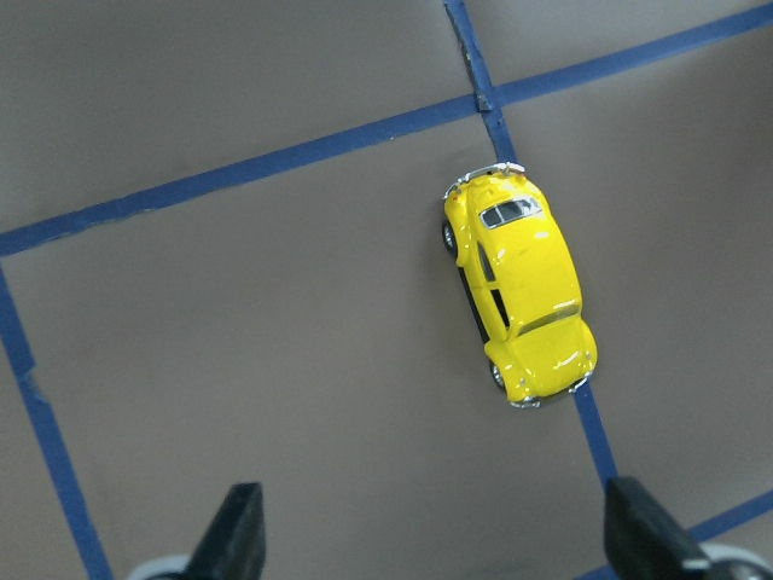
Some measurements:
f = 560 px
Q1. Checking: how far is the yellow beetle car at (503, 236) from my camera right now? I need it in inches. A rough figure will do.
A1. About 9 in from the camera.

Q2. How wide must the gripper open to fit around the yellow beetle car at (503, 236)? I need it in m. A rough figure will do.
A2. Approximately 0.05 m.

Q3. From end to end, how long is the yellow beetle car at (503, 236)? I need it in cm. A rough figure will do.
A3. I'd guess 11 cm.

